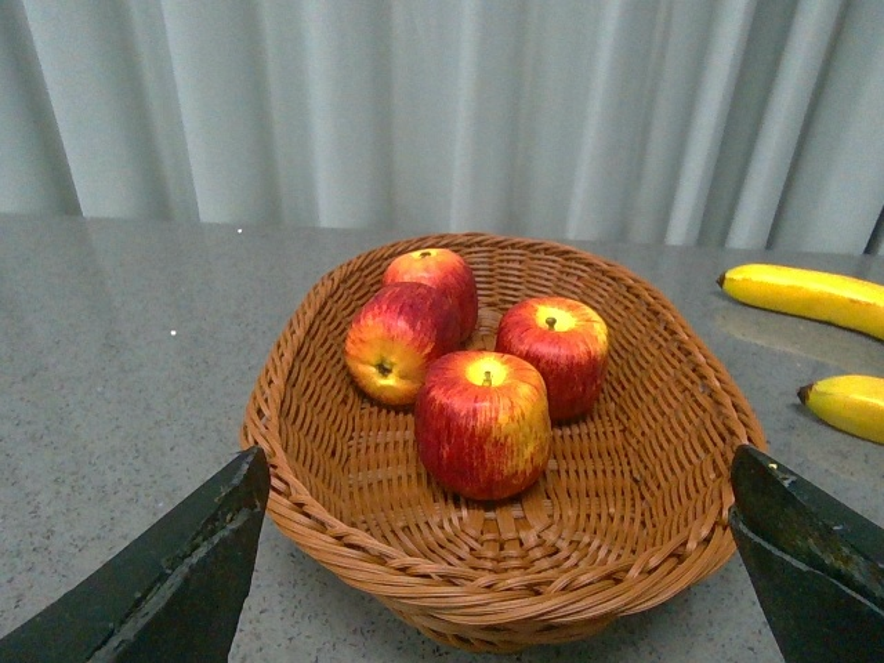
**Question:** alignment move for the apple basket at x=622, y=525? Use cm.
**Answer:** Right: 7.8 centimetres and down: 14.0 centimetres.

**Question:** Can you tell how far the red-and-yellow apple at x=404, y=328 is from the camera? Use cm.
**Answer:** 30.8 centimetres.

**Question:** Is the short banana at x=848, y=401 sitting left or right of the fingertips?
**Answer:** Right.

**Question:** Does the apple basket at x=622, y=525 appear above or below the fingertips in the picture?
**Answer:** Below.

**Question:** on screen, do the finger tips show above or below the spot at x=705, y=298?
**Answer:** Below.

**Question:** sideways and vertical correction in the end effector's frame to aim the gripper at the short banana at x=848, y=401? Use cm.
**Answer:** Right: 24.7 centimetres and down: 13.6 centimetres.

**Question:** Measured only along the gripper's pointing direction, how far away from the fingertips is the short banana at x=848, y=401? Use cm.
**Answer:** 20.0 centimetres.

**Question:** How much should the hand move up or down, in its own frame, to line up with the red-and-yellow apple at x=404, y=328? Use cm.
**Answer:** Down: 7.9 centimetres.

